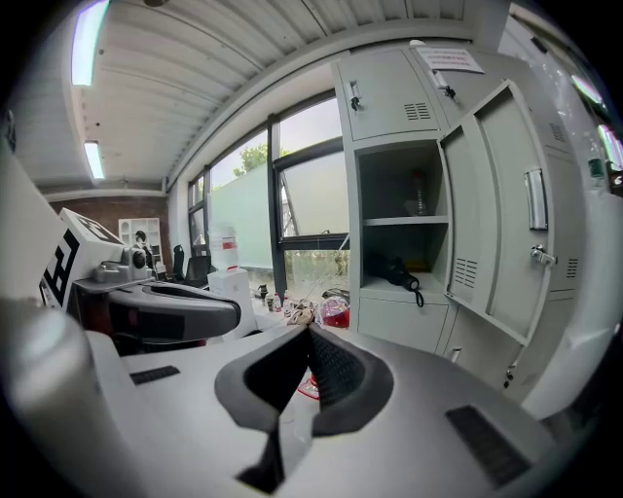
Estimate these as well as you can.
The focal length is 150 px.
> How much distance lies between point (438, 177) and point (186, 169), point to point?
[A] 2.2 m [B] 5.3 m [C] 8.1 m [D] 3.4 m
D
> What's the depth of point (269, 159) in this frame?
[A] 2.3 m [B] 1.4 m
B
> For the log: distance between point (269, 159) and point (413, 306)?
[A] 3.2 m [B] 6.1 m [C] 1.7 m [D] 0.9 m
C
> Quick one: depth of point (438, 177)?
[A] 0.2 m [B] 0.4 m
B
